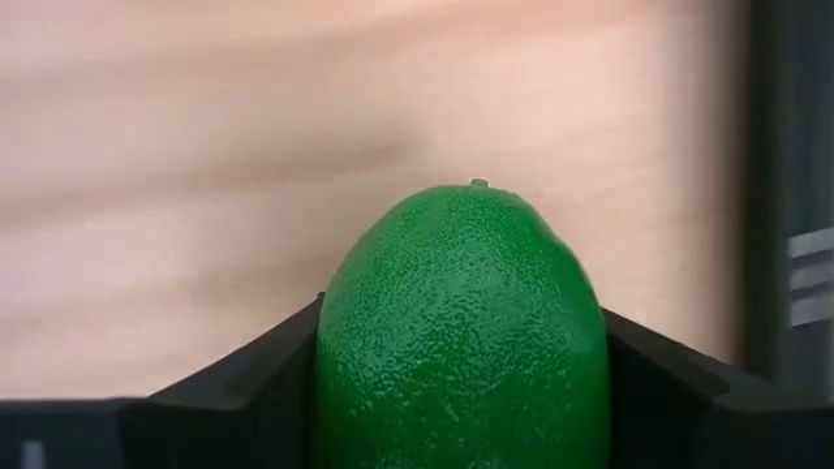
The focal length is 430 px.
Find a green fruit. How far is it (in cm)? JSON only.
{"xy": [461, 383], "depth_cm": 6.8}
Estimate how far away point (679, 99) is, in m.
0.124
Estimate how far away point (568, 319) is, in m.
0.074
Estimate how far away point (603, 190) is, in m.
0.127
